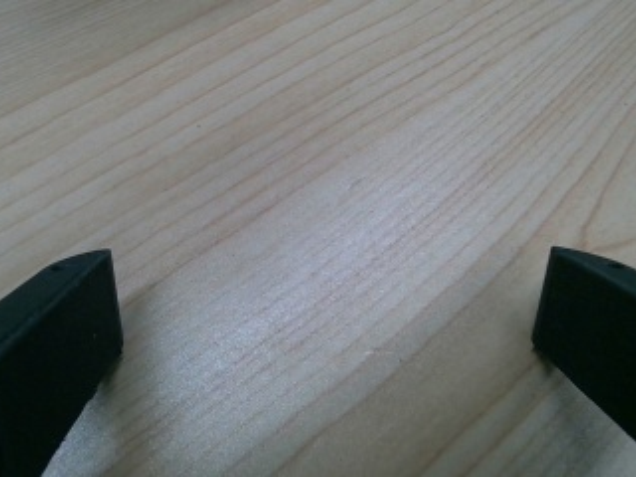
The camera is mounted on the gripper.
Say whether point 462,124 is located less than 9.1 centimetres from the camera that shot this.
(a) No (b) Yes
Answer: a
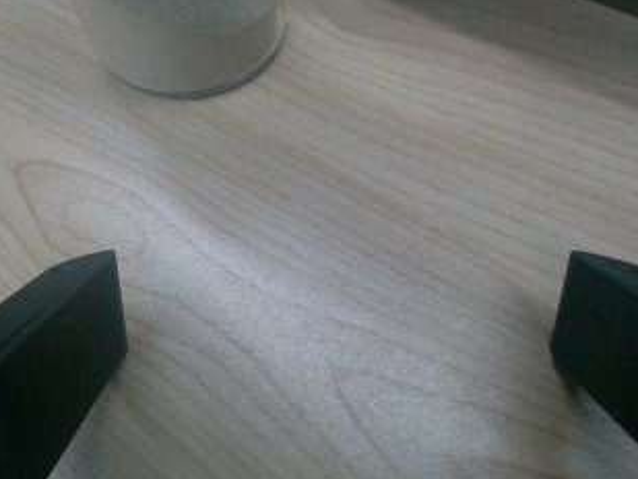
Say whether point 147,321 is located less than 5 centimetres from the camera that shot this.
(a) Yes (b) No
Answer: b
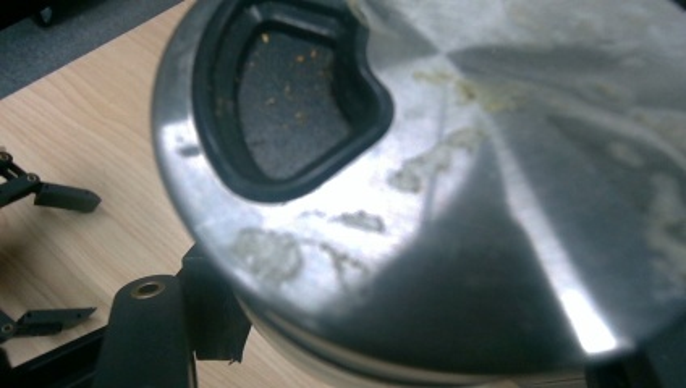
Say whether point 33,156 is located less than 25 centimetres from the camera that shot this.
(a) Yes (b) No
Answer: b
